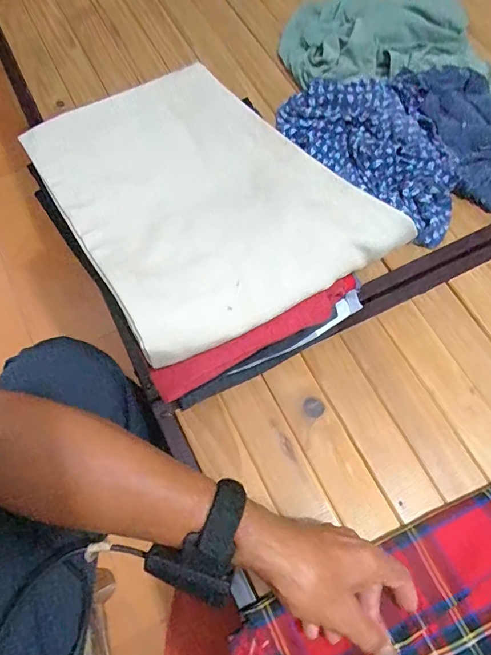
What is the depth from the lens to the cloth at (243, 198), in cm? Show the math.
Edges: (147, 361), (406, 215)
Real size across the view: about 29.3 cm
Size in pixels = sqrt((406 - 147)^2 + (361 - 215)^2) = 297 px
Focal length: about 450 px
Depth = focal length * real size / size in pixels = 450 * 29.3 / 297 = 44.4 cm
